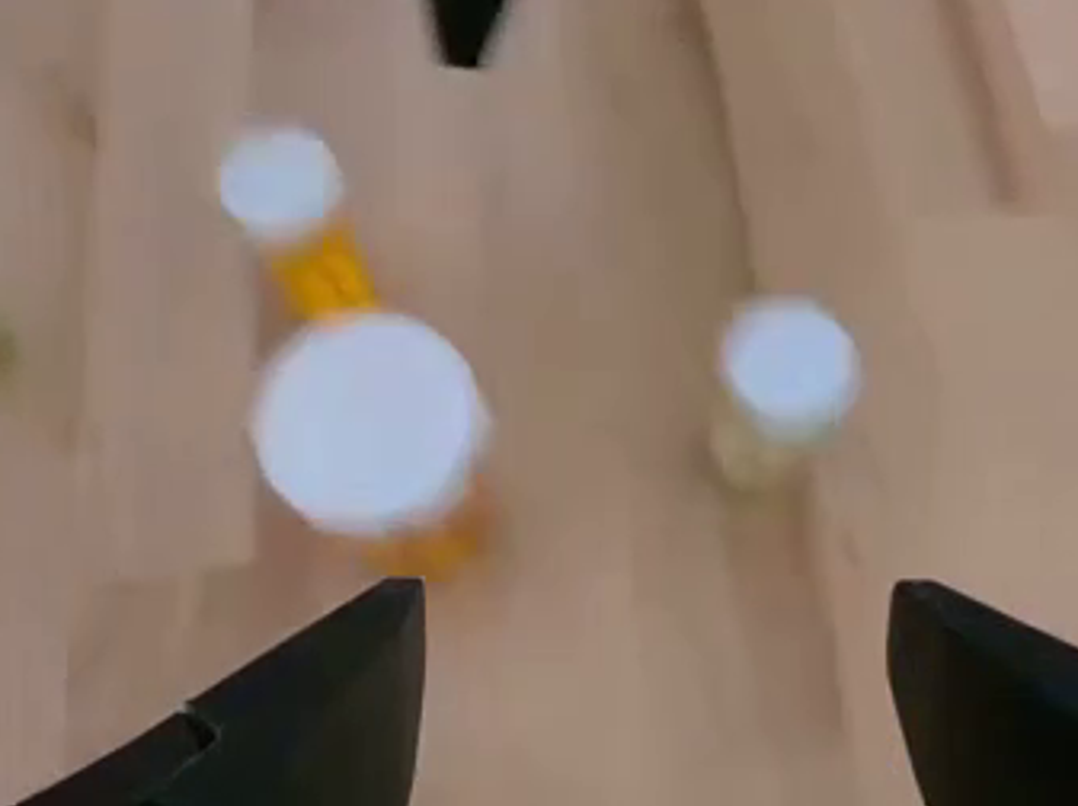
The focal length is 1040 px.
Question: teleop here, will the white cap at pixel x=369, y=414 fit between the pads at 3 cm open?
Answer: No

